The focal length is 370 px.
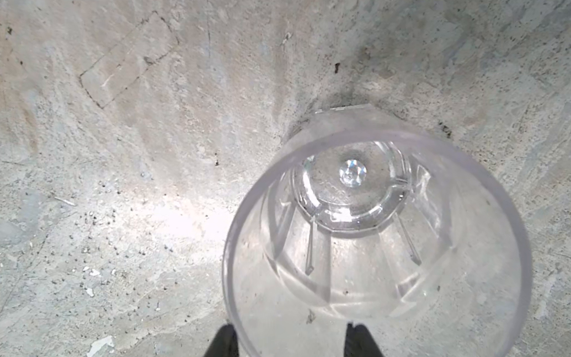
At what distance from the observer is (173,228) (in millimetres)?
209

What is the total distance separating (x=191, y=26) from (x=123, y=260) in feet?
0.422

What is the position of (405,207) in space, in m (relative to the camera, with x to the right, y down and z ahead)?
(0.061, 0.012, 0.191)

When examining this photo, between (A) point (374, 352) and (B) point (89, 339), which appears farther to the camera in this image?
(B) point (89, 339)

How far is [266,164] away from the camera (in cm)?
19.2

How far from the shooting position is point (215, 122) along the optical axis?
18.7cm

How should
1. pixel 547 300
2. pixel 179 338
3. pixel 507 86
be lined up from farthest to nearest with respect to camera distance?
1. pixel 179 338
2. pixel 547 300
3. pixel 507 86

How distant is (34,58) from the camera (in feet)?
0.604

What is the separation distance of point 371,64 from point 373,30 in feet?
0.048

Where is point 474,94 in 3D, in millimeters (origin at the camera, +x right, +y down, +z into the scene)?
(89, -38, 171)

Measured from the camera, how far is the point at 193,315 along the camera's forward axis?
0.226 m

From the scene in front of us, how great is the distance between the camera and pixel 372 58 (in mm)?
170

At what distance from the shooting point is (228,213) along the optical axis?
0.665ft

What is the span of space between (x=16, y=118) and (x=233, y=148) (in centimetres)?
11.6

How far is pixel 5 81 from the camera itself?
0.189 metres

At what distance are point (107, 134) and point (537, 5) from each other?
0.214 meters

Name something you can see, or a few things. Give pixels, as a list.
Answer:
- clear ribbed tumbler (375, 266)

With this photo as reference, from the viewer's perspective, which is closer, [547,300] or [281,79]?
[281,79]
